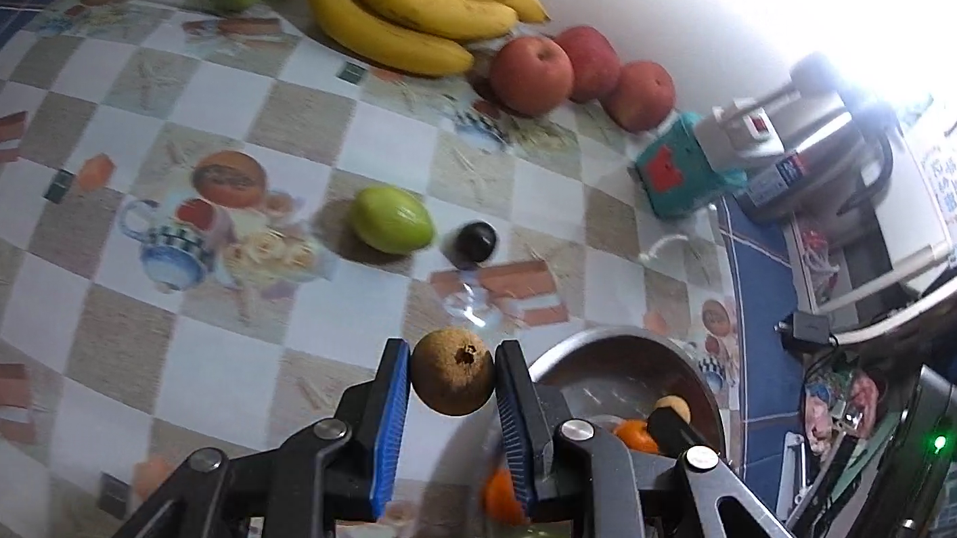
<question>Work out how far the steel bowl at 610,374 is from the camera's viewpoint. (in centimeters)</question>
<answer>29 cm</answer>
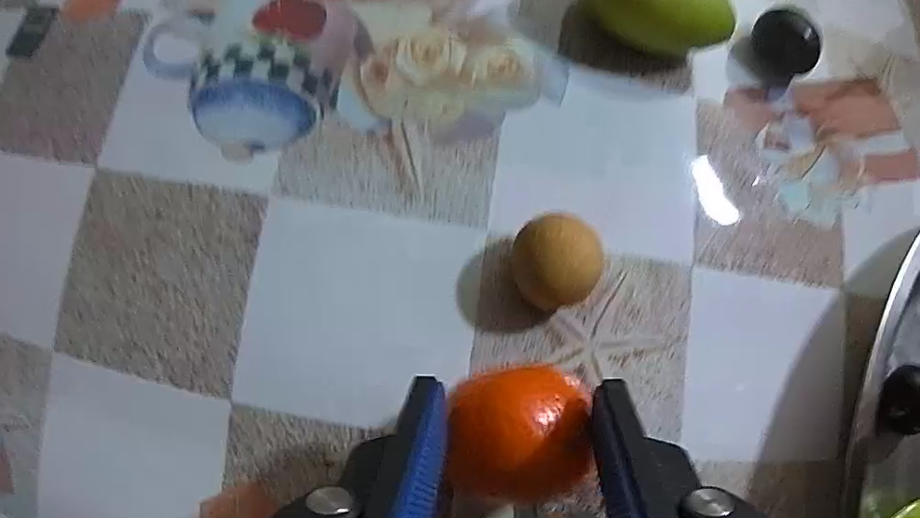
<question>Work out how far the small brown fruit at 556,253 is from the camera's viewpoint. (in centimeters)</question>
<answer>15 cm</answer>
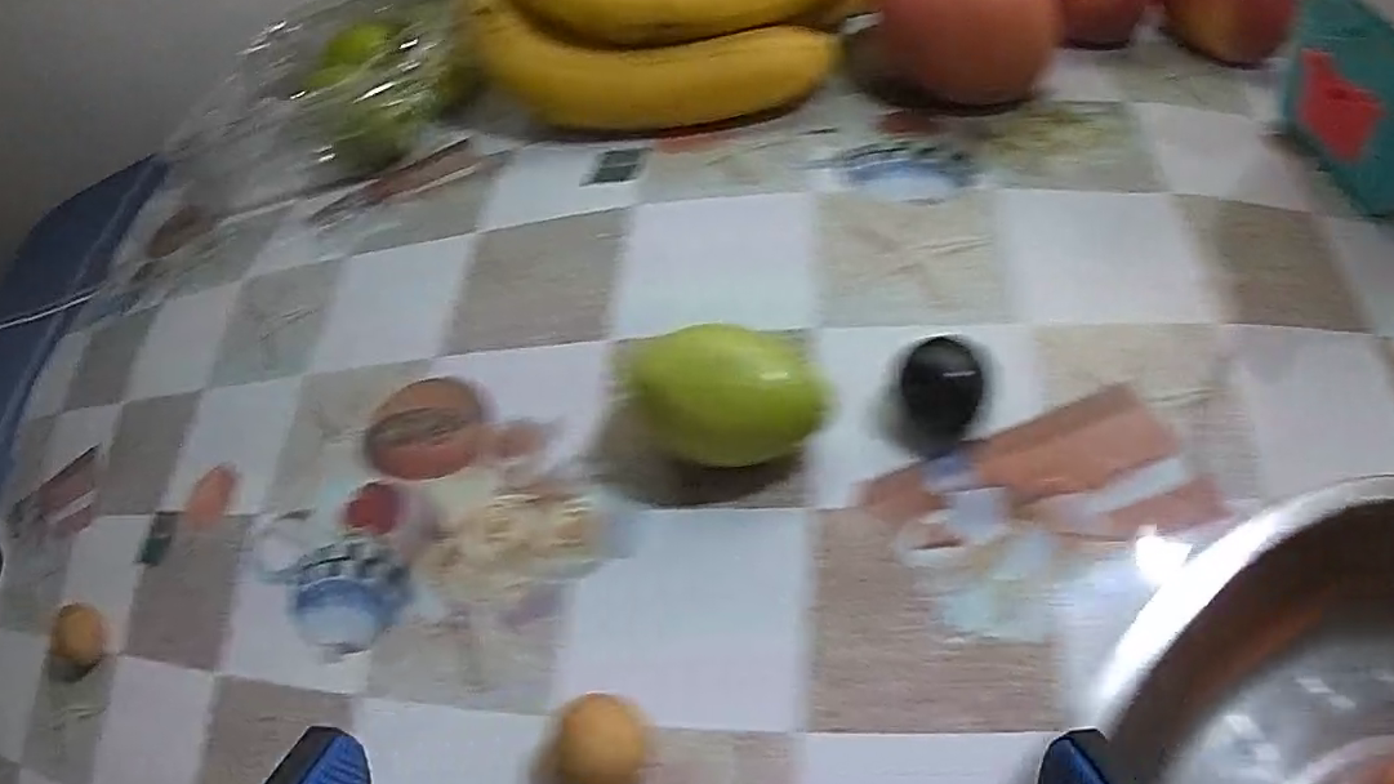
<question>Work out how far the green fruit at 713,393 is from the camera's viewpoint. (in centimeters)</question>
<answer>20 cm</answer>
